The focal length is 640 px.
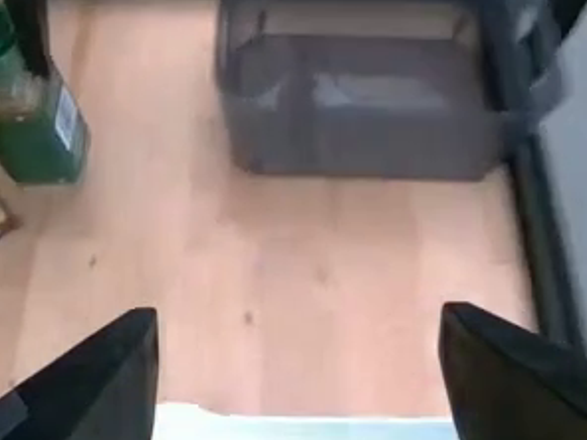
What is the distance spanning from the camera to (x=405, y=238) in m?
0.413

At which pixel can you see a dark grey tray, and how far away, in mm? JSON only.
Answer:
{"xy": [369, 54], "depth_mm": 481}

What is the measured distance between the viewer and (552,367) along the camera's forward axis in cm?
8.3

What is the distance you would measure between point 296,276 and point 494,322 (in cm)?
29.8

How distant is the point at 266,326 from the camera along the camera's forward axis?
0.378m

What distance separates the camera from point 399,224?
1.368 feet

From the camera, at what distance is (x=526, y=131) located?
15.00 inches

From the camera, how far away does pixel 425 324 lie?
1.271 feet

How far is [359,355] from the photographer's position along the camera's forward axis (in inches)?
14.76

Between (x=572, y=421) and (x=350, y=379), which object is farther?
(x=350, y=379)

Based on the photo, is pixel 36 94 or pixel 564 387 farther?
pixel 36 94

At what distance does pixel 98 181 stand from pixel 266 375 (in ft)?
0.550

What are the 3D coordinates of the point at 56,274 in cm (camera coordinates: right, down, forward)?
(-14.5, 3.3, 38.1)

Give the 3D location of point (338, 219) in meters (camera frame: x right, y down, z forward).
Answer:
(0.027, -0.001, 0.416)

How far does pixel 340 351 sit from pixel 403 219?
9.9cm

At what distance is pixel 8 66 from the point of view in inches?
11.12

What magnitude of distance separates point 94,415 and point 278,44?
1.427ft
